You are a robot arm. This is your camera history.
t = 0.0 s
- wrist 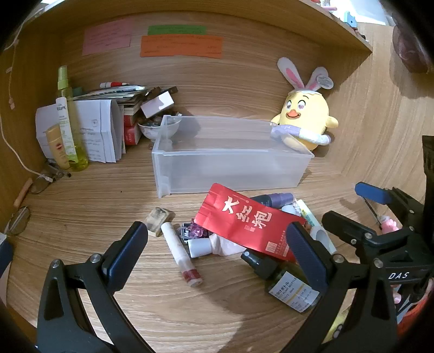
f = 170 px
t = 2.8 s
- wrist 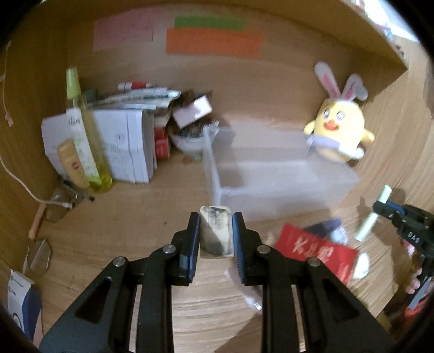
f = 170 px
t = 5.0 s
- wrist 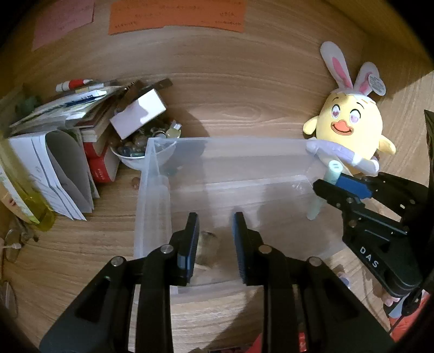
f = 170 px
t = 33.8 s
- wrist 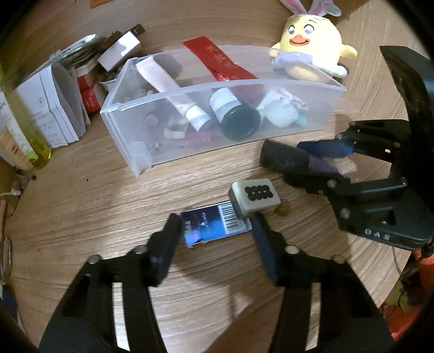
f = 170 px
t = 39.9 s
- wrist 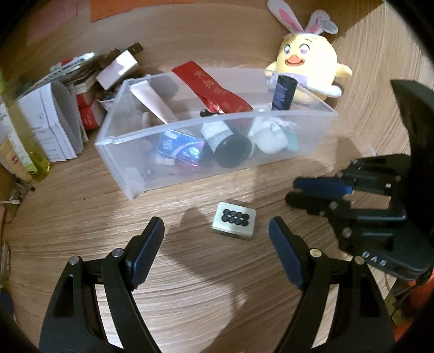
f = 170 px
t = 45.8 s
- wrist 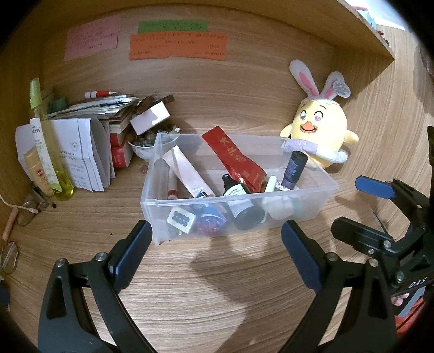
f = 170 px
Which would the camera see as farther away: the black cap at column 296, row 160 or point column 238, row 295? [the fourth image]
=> My answer is the black cap at column 296, row 160.
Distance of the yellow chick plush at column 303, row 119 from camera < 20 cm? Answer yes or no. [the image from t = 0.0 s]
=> No
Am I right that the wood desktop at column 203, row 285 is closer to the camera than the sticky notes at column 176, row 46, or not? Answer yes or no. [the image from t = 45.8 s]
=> Yes
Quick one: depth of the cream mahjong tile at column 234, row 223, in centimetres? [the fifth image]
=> It's roughly 13.3 cm from the lens.
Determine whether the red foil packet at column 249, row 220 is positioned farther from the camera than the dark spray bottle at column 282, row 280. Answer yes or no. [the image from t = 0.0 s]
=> Yes
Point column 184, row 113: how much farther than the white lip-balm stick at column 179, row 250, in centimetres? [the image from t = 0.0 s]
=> Depth difference is 27.4 cm.
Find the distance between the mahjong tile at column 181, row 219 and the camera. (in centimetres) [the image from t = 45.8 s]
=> 16.8 cm or so.
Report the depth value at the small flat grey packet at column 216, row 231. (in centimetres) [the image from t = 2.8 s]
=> 11.2 cm.
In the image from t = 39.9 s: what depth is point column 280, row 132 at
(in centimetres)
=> Roughly 16.1 cm.
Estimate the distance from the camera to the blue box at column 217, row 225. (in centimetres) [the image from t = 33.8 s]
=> Its depth is about 11.9 cm.
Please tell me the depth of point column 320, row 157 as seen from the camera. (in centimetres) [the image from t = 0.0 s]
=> It's about 43.3 cm away.
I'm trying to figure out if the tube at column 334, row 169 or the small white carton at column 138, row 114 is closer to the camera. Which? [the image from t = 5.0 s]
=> The tube, it seems.
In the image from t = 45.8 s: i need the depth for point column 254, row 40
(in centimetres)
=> It's about 28.4 cm away.
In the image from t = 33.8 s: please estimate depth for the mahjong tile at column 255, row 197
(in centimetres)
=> It's roughly 11.8 cm from the lens.
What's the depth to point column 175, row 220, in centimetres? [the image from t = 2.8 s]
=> I'd say 23.3 cm.
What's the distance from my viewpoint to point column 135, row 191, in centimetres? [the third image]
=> I'd estimate 22.0 cm.
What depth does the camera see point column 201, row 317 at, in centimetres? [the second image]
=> Somewhere near 13.1 cm.
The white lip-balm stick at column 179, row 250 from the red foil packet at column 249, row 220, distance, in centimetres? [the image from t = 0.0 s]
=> roughly 8.6 cm
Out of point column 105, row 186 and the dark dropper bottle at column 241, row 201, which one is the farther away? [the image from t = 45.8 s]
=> Point column 105, row 186 is the farther one.
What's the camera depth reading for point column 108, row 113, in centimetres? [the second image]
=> It's about 19.9 cm away.
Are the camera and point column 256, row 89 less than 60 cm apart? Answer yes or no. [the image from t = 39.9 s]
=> Yes
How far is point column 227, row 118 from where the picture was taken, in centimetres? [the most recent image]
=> The depth is 39.6 cm.
